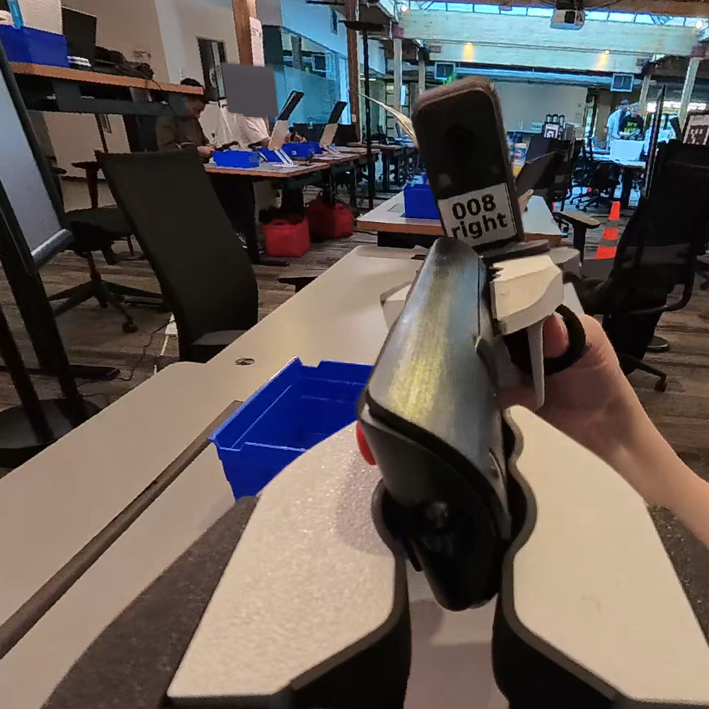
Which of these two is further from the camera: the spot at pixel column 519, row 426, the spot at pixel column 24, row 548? The spot at pixel column 24, row 548
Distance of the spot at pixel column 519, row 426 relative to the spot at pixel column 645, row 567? 0.045 meters
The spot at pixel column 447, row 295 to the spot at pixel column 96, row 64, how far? 3.130 meters
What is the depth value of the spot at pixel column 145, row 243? 1.411 meters
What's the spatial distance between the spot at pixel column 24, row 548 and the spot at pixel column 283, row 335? 0.696 meters
